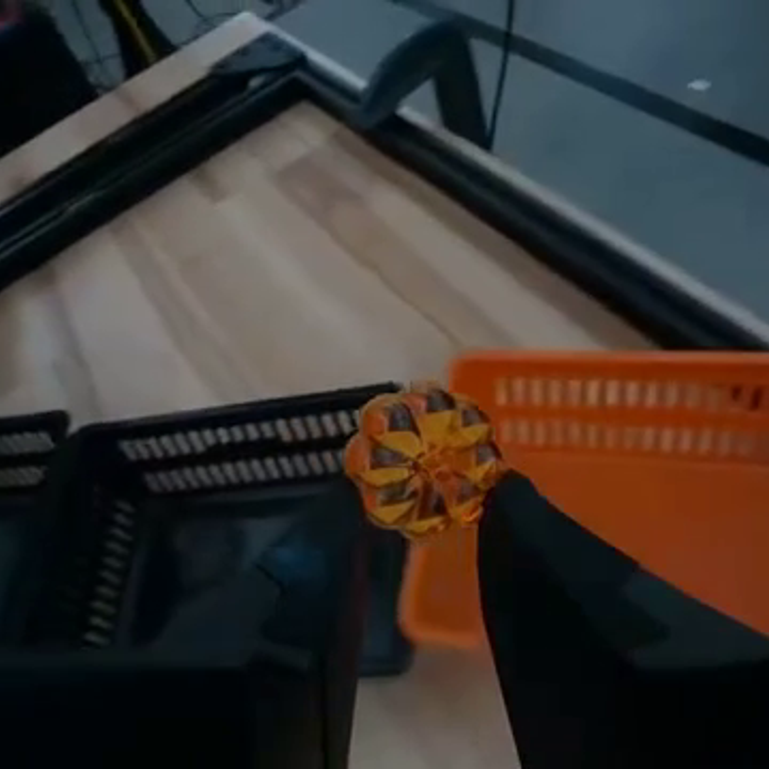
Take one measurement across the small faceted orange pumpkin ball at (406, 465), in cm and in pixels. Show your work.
Real size ≈ 2.2 cm
Opposite edges: (353, 480), (495, 440)
Size in pixels = √((495 - 353)² + (480 - 440)²) = 148 px
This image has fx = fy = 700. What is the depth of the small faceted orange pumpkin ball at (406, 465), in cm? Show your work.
Depth = focal length × real size / size in pixels = 700 × 2.2 / 148 = 10.4 cm
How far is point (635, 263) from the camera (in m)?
0.33
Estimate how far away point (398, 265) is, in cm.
39.8
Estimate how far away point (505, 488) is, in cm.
10.0
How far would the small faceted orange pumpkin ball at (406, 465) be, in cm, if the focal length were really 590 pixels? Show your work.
Depth = focal length × real size / size in pixels = 590 × 2.2 / 148 = 8.8 cm
